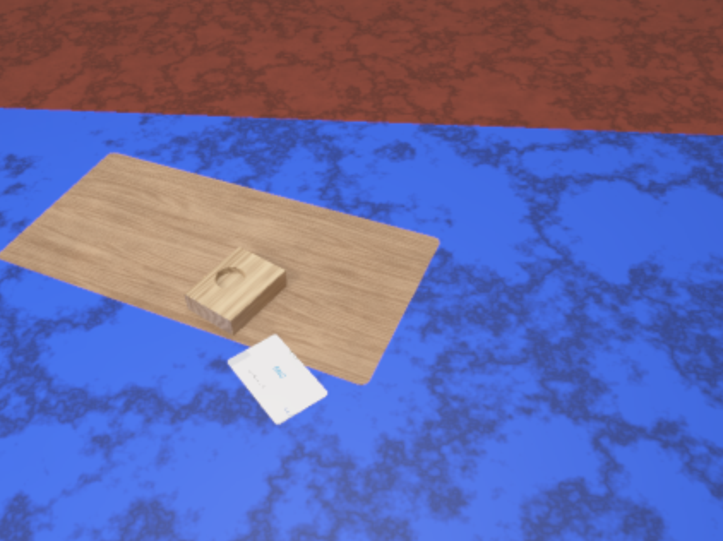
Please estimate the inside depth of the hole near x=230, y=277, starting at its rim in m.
0.008 m
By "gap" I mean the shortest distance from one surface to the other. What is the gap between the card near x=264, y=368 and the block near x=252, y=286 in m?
0.022 m
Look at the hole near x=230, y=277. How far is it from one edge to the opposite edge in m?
0.030 m
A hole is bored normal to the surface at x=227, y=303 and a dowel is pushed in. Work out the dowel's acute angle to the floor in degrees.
90 degrees
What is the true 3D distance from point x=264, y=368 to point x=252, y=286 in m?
0.087 m
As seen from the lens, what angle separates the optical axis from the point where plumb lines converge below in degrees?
45 degrees
